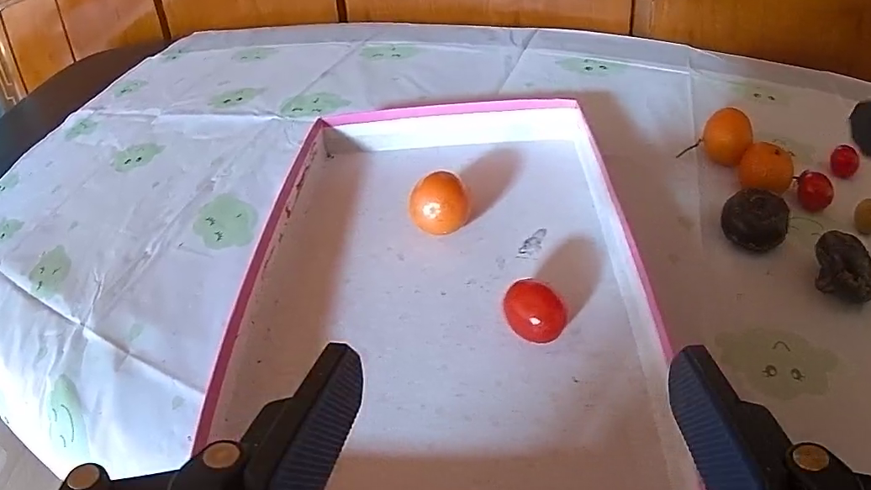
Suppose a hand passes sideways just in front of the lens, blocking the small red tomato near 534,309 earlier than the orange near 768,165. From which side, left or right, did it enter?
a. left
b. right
a
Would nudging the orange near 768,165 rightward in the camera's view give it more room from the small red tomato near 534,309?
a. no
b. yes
b
